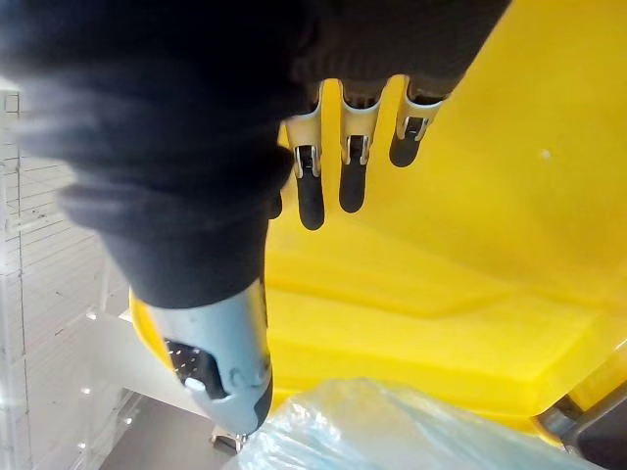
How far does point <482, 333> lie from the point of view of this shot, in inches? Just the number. 8.6
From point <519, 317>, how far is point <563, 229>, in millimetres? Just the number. 72
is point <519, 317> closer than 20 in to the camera yes
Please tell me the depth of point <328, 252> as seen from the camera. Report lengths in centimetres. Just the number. 18.7
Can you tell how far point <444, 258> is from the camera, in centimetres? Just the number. 19.7
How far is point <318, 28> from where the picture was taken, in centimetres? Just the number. 4.8
